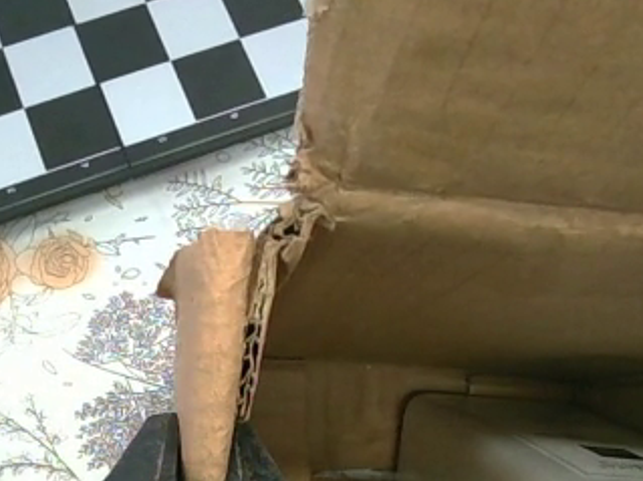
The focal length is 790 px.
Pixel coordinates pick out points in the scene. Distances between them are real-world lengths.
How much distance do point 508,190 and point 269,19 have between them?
0.300 metres

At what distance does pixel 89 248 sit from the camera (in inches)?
14.25

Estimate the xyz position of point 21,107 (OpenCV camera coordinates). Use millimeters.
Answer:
(-140, -62, 364)

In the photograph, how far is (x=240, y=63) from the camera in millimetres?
387

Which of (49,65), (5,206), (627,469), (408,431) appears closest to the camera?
(627,469)

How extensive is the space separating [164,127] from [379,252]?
0.828 ft

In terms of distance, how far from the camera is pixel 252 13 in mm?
399

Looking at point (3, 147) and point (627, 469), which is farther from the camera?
point (3, 147)

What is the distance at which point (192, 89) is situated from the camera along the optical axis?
1.241 ft

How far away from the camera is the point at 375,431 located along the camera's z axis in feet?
0.944

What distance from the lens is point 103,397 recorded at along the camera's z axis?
33.5cm

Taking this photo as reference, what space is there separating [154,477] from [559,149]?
7.1 centimetres

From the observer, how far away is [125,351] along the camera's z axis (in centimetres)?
34.4

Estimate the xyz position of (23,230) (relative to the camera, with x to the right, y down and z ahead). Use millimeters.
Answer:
(-140, -6, 361)

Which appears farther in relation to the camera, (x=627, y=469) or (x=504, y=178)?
(x=627, y=469)

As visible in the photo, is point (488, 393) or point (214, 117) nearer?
point (488, 393)

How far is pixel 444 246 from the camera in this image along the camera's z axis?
0.133m

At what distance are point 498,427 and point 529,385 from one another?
4.2cm

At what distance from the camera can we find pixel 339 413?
0.282 metres

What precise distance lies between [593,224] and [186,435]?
2.70 inches

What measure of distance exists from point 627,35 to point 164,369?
27.8 cm

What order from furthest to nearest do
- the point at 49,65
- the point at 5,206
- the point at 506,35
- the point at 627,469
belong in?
the point at 49,65
the point at 5,206
the point at 627,469
the point at 506,35

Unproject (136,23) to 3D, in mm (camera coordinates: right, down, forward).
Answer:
(-90, -105, 389)
